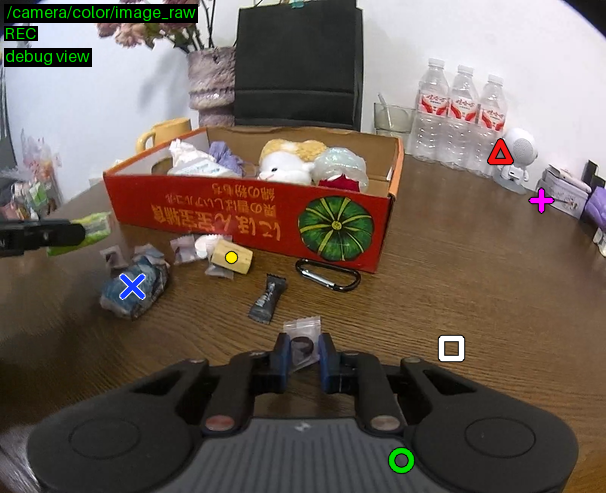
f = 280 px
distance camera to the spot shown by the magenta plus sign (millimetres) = 432
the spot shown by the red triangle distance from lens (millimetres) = 445
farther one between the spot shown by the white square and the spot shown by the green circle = spot shown by the white square
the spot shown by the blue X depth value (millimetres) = 195
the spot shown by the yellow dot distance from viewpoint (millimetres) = 225
